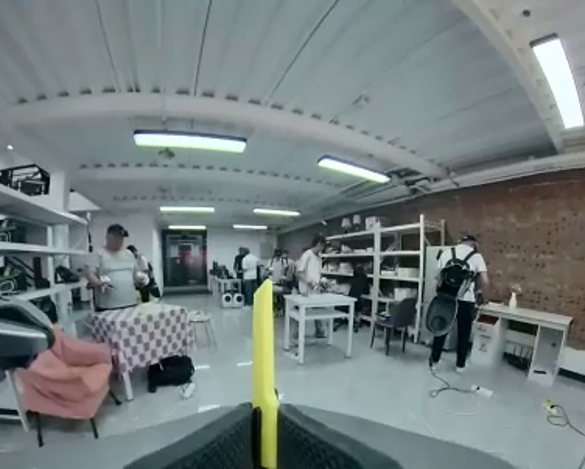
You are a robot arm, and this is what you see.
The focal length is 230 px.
> Depth reading at point column 399, row 204?
[A] 27.5 ft [B] 41.0 ft [C] 61.2 ft [D] 18.4 ft
D
> Distance of point column 103, row 281 from the lens?
[A] 7.0 ft [B] 14.0 ft
A
> Could you estimate how far point column 193, row 134 is from the camera?
[A] 19.6 ft [B] 42.5 ft [C] 9.1 ft
C
> Order point column 140, row 212 and point column 66, row 419 by distance to the camera: which is closest?
[A] point column 66, row 419 [B] point column 140, row 212
A
> Distance between point column 399, row 204 and point column 193, row 134 please
[A] 15.5 ft [B] 126.5 ft [C] 31.2 ft [D] 62.9 ft
A
